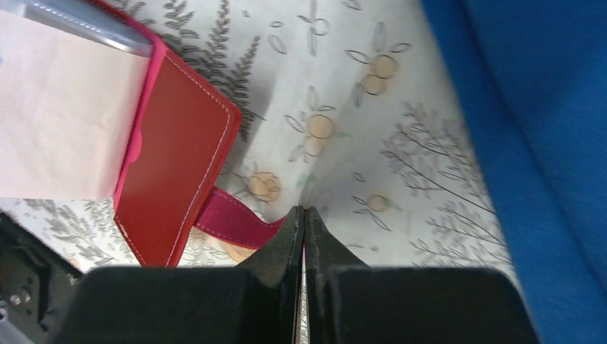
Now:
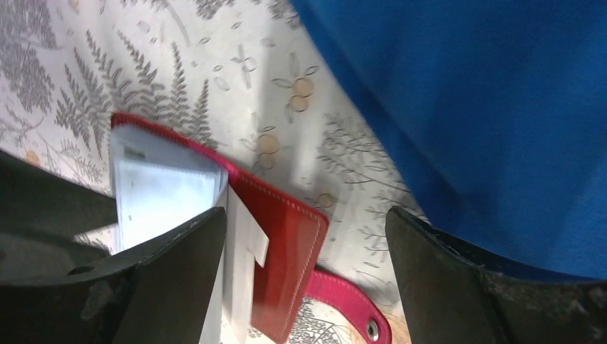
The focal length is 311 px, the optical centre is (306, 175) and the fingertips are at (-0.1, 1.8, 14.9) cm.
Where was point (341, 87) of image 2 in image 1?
[443, 70]
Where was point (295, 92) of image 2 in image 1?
[372, 71]
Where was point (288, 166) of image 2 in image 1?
[339, 156]
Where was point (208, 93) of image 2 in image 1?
[256, 53]
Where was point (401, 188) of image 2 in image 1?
[475, 203]
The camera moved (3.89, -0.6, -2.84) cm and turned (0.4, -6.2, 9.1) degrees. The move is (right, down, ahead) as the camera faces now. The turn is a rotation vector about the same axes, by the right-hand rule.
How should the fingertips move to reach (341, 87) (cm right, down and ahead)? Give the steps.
Same point in image 1: (443, 70)
Lens distortion: small
Corrected for the turn = (443, 70) rotated by (-0.4, 6.2, -9.1) degrees = (465, 43)
Disparity in x = 465 - 341 = 124 px
Pixels from centre = 465 - 306 = 159 px
Depth = (focal length × move right - pixels from centre × move ahead) / disparity = (311 × 3.89 - 159 × (-2.84)) / 124 = (1209.79 - (-451.56)) / 124 = 1661.35 / 124 = 13.4 cm
Right of the camera = (x - centre x) × depth / focal length = (341 - 306) × 13.4 / 311 = 1.5 cm
Down from the camera = (y - centre y) × depth / focal length = (87 - 175) × 13.4 / 311 = -3.8 cm
From the fingertips = (right, down, depth) - fingertips = (1.5, -3.8, 13.4) - (-0.1, 1.8, 14.9) = (1.6, -5.6, -1.5) cm
If I closed now, would that point be between the fingertips? no
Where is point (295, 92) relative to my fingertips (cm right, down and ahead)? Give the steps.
Same point in image 1: (372, 71)
Lens distortion: small
Corrected for the turn = (372, 71) rotated by (-0.4, 6.2, -9.1) degrees = (390, 59)
Disparity in x = 390 - 295 = 95 px
Pixels from centre = 390 - 306 = 84 px
Depth = (focal length × move right - pixels from centre × move ahead) / disparity = (311 × 3.89 - 84 × (-2.84)) / 95 = (1209.79 - (-238.56)) / 95 = 1448.35 / 95 = 15.2 cm
Right of the camera = (x - centre x) × depth / focal length = (295 - 306) × 15.2 / 311 = -0.5 cm
Down from the camera = (y - centre y) × depth / focal length = (92 - 175) × 15.2 / 311 = -4.1 cm
From the fingertips = (right, down, depth) - fingertips = (-0.5, -4.1, 15.2) - (-0.1, 1.8, 14.9) = (-0.4, -5.9, 0.3) cm
If I closed now, would that point be between the fingertips? no
